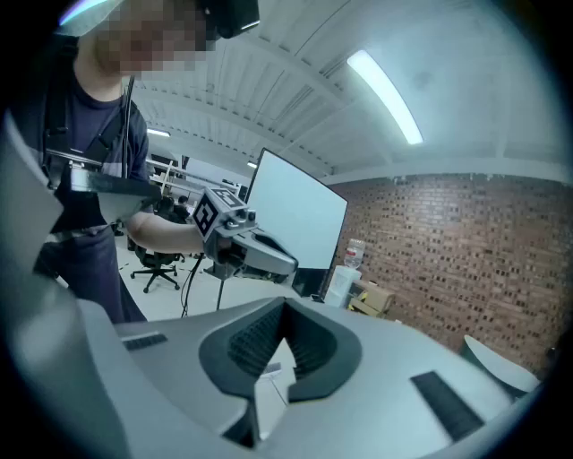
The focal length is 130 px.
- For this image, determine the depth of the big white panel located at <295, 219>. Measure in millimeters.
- 1202 millimeters.
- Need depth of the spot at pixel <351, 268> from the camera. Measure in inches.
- 72.4 inches.
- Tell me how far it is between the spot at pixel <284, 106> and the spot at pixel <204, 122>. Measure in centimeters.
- 201.8 centimeters.
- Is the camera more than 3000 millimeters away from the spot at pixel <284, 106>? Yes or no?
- No.
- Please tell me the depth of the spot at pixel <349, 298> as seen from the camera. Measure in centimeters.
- 172.6 centimeters.
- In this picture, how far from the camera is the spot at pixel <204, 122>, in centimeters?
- 234.3 centimeters.
